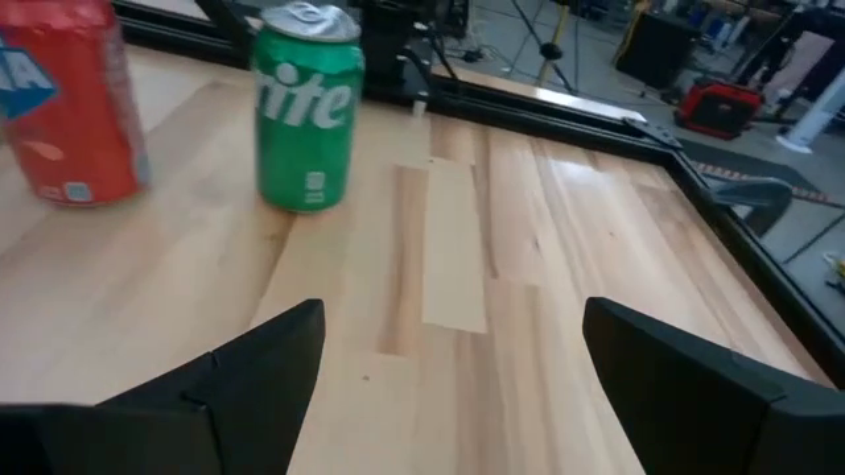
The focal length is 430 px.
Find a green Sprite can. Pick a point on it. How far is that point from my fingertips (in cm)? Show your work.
Where the fingertips would meet: at (461, 313), depth: about 10.9 cm
Green Sprite can: at (306, 52), depth: about 23.3 cm
Forward = object depth - fingertip depth = 23.3 - 10.9 = 12.4 cm
Right of the fingertips: about -7.2 cm
Down from the fingertips: about -12.2 cm
Total distance = sqrt(forward^2 + right^2 + down^2) = sqrt(12.4^2 + (-7.2)^2 + (-12.2)^2) = 18.8 cm
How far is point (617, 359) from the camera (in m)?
0.09
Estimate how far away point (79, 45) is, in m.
0.21
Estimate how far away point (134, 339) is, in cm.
20.8
